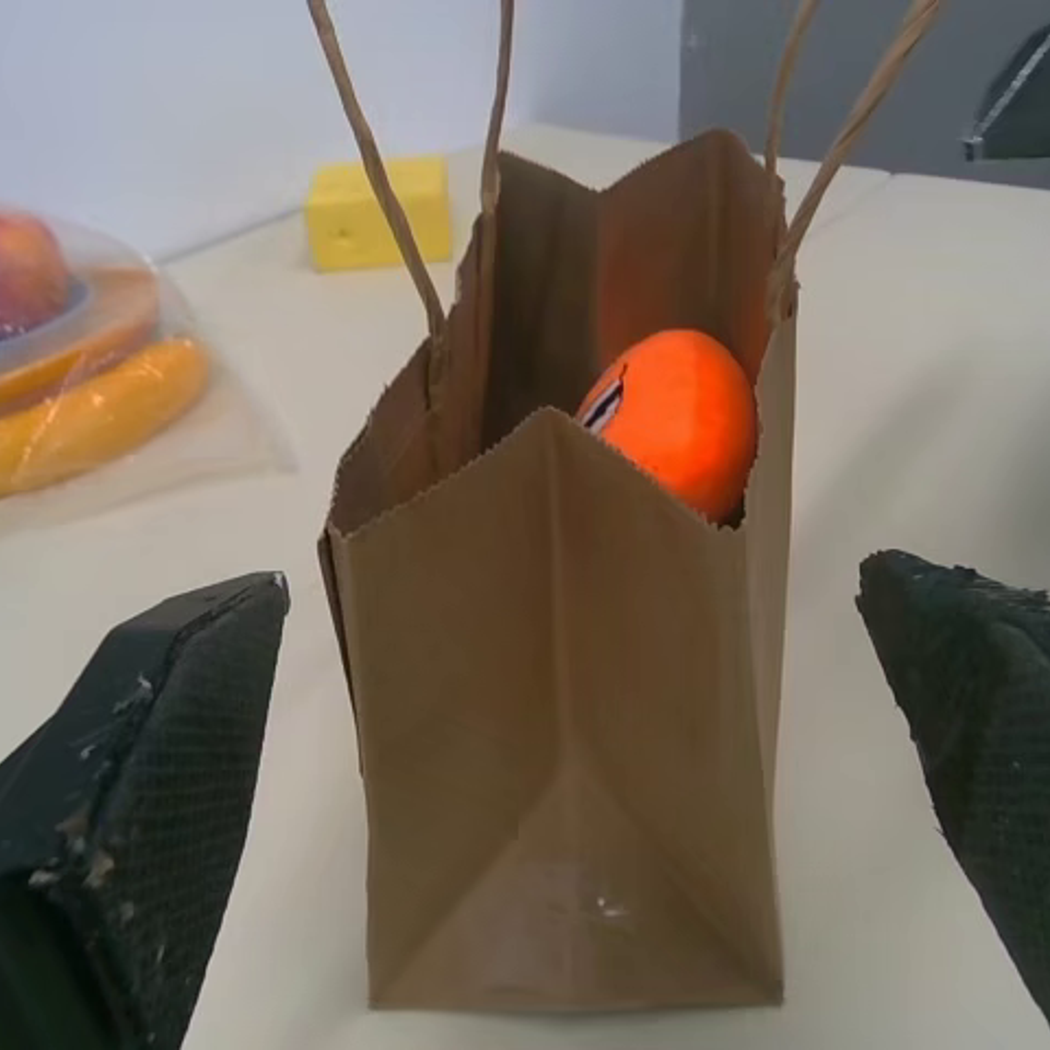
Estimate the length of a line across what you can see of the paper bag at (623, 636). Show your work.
Actual span: about 21.8 cm
Edges: (623, 180), (623, 1007)
Span in pixels = 1007 - 180 = 827 px
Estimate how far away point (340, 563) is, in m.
0.136
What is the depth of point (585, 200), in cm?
24.3
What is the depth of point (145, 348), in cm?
47.0
